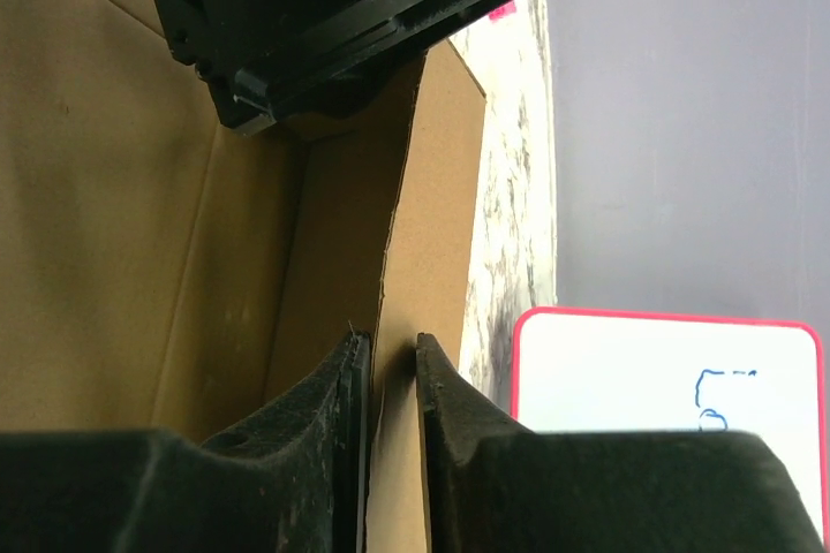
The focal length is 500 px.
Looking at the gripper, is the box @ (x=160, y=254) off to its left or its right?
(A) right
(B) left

(B)

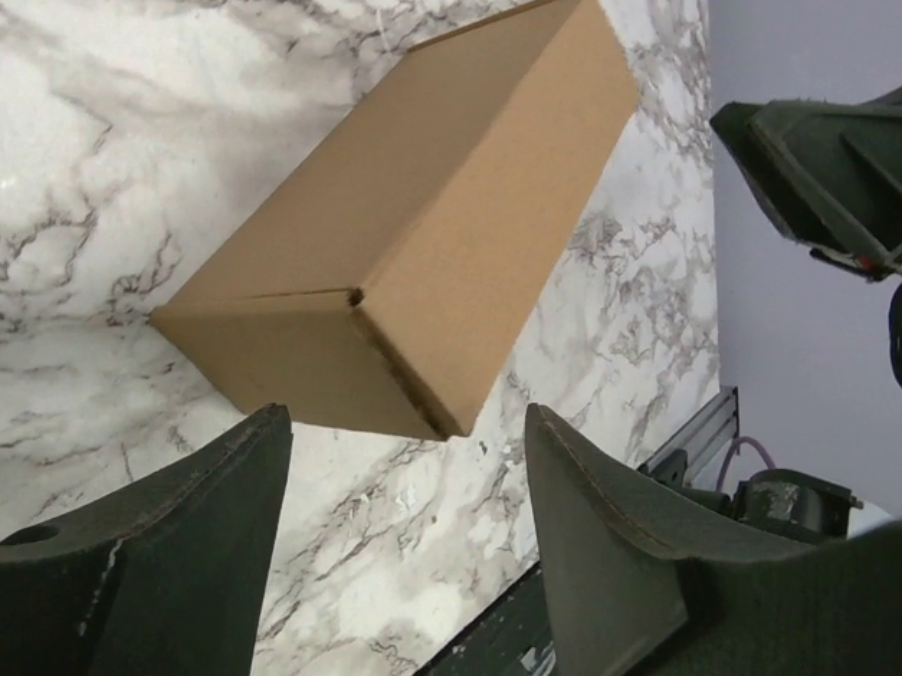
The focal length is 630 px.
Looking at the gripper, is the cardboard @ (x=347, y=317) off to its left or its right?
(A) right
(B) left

(B)

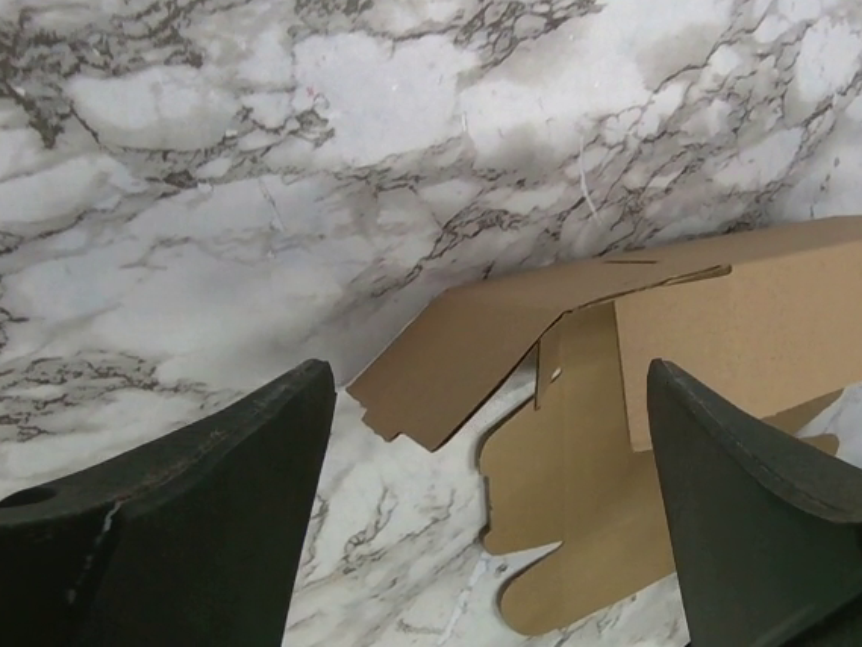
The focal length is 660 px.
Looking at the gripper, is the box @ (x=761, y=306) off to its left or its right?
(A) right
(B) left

(A)

